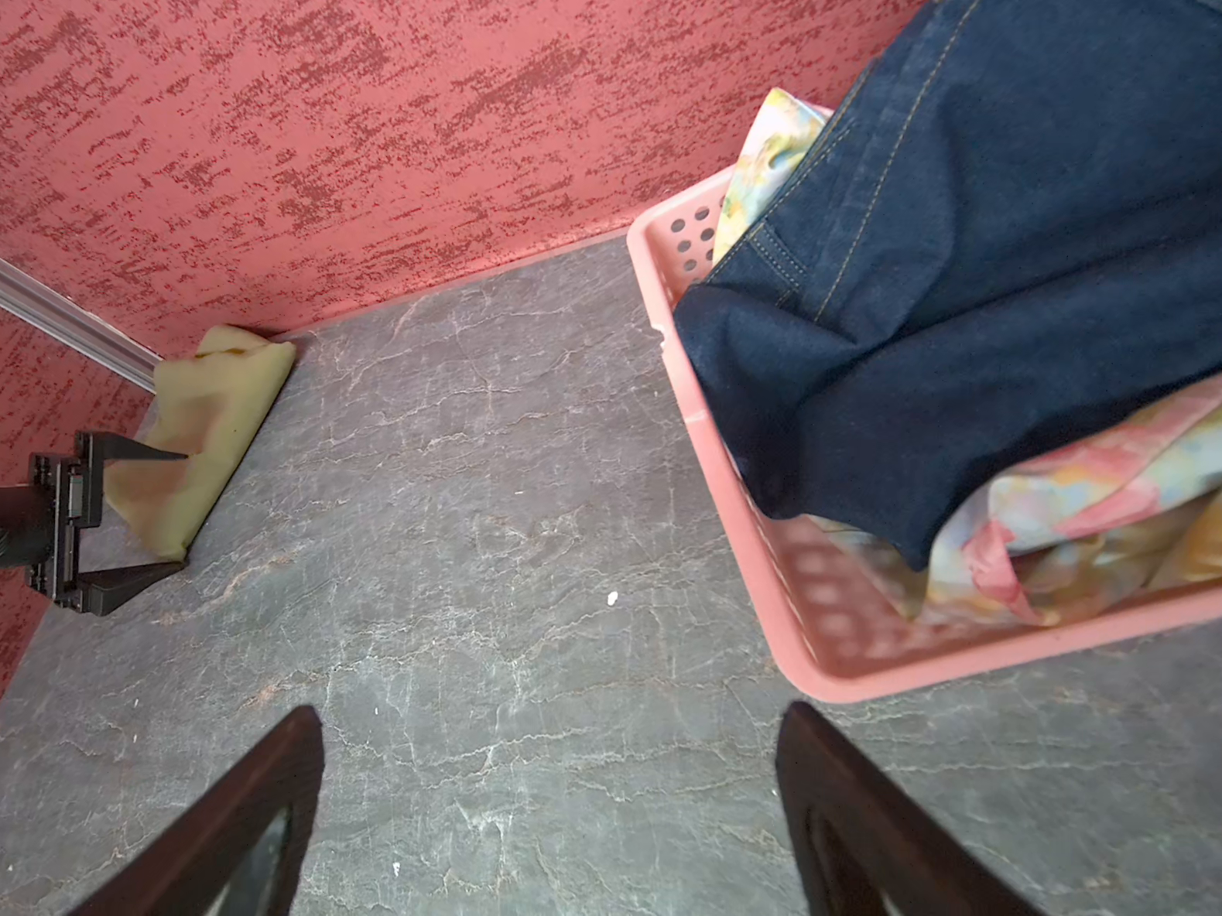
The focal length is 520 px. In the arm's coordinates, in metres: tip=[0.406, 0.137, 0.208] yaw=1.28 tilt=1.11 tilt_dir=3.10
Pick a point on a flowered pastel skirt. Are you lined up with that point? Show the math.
Flowered pastel skirt: pixel (1094, 487)
Spot straight below the gripper: (732, 785)
Error right in the image ≈ 0.143 m
Error up in the image ≈ 0.075 m
Image right, in the arm's axes = (cos(yaw), sin(yaw)) = (cos(1.28), sin(1.28)) = (0.287, 0.958)
Image up, in the arm's axes = (-sin(yaw), cos(yaw)) = (-0.958, 0.287)
Move = error right · image right + error up · image up = 0.143 · (0.287, 0.958) + 0.075 · (-0.958, 0.287) = (-0.031, 0.159) m
Goal = tip + move = (0.406, 0.137) + (-0.031, 0.159) = (0.375, 0.296) m
Distance to move = √((-0.031)² + 0.159²) = 0.162 m
Lined up (within 0.02 m)? 0.162 ≥ 0.02, so no
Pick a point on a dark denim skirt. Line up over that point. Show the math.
Dark denim skirt: pixel (1014, 268)
Spot straight below the gripper: (732, 785)
Error right in the image ≈ 0.165 m
Error up in the image ≈ 0.177 m
Image right, in the arm's axes = (cos(yaw), sin(yaw)) = (cos(1.28), sin(1.28)) = (0.287, 0.958)
Image up, in the arm's axes = (-sin(yaw), cos(yaw)) = (-0.958, 0.287)
Move = error right · image right + error up · image up = 0.165 · (0.287, 0.958) + 0.177 · (-0.958, 0.287) = (-0.122, 0.209) m
Goal = tip + move = (0.406, 0.137) + (-0.122, 0.209) = (0.284, 0.346) m
Distance to move = √((-0.122)² + 0.209²) = 0.242 m
Lined up already (within 0.02 m)? 0.242 ≥ 0.02, so no
